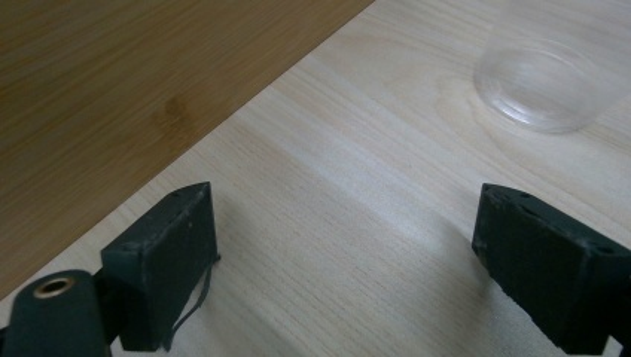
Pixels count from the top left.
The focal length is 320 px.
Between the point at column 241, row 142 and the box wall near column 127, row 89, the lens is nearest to the box wall near column 127, row 89.
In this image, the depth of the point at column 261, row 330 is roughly 8.9 cm.
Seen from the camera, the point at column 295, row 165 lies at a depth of 11.5 cm.
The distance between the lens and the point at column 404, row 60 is 14.2 cm.
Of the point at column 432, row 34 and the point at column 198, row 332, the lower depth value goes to the point at column 198, row 332.
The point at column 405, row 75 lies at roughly 13.8 cm from the camera.
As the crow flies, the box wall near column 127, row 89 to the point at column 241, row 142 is 4.2 cm.
